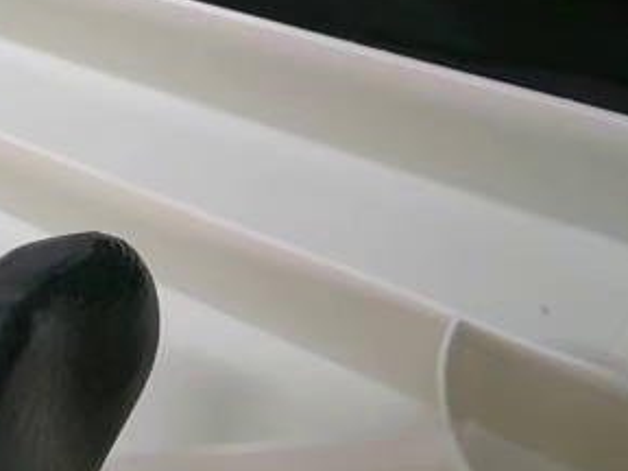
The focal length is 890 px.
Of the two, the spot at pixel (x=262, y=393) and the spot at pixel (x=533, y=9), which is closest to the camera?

The spot at pixel (x=262, y=393)

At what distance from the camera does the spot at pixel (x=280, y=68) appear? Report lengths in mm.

About 194 mm

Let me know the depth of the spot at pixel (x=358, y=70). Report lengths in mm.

About 182 mm

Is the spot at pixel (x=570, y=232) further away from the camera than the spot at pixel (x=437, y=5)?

No

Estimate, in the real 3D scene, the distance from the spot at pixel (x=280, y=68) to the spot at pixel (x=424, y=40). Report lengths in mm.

About 44 mm

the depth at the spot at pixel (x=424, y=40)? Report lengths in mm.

About 218 mm

